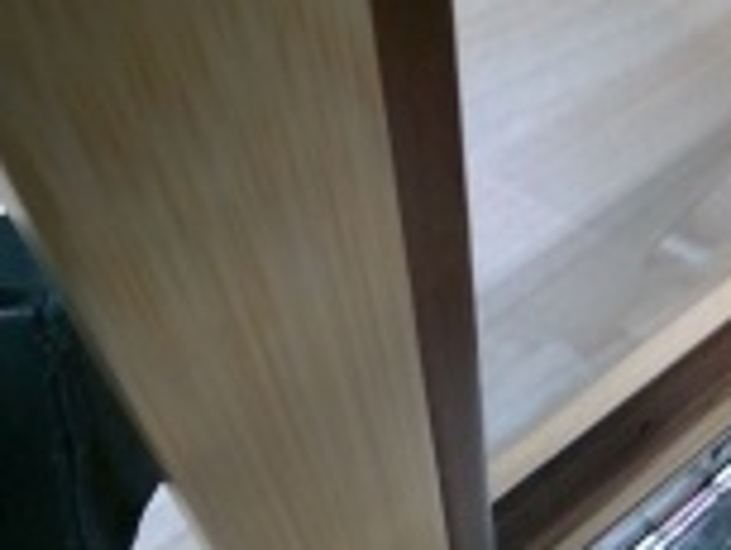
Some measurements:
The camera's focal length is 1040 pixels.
**Question:** Point (203, 389): less than 10 centimetres from camera? Return a boolean.
**Answer:** True

**Question:** Which is more close to camera, point (212, 399) or point (537, 131)?
**Answer:** Point (212, 399)

**Question:** What depth does the camera see point (676, 160) at?
**Answer:** 23.8 centimetres

**Question:** Give the 3D distance separating point (537, 131) and point (551, 21).
**Answer:** 3.4 centimetres

**Question:** please estimate depth for point (585, 227)
**Answer:** 23.0 centimetres

